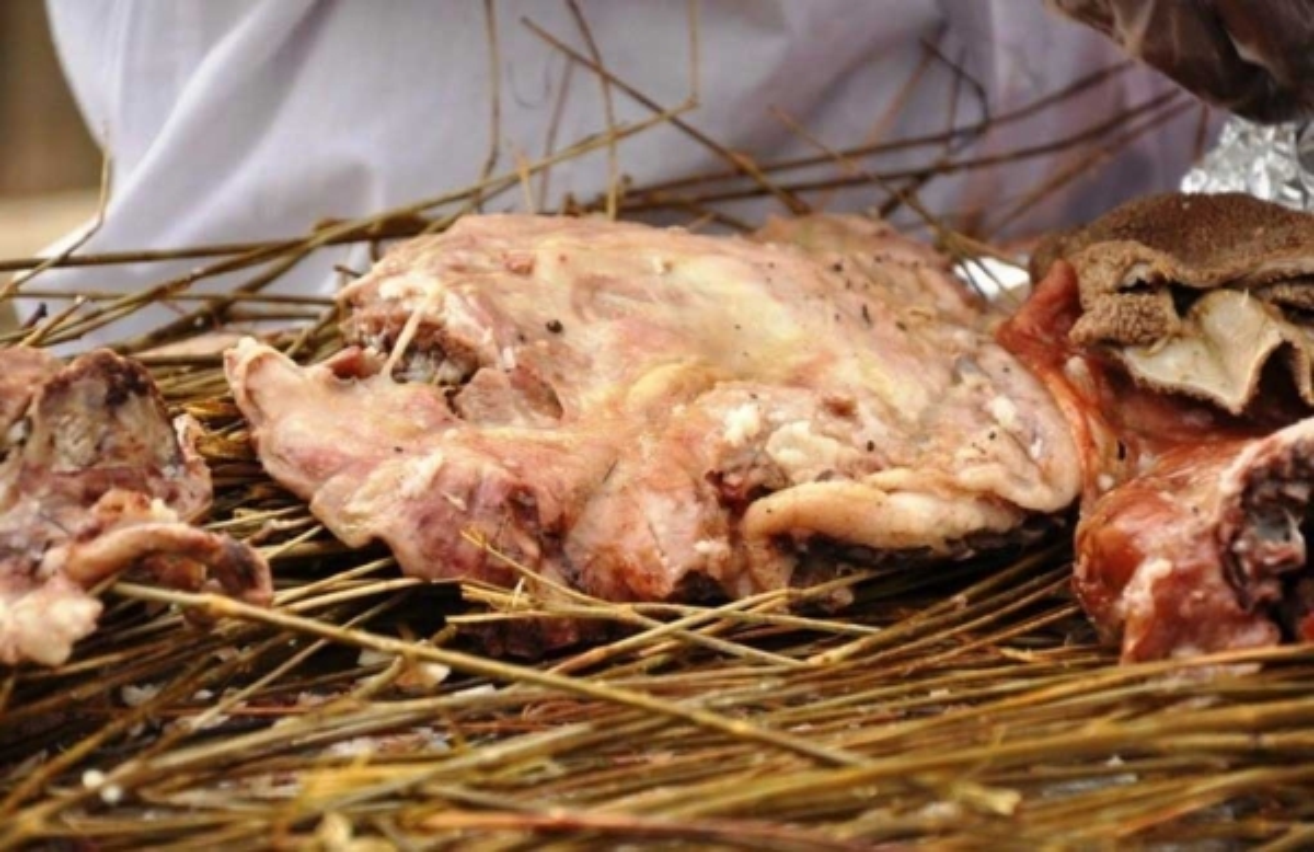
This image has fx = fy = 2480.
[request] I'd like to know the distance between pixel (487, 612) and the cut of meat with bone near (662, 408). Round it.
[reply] 0.12 m
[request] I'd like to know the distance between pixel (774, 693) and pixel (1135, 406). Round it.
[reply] 0.24 m
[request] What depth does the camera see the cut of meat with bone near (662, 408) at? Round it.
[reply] 1.00 m
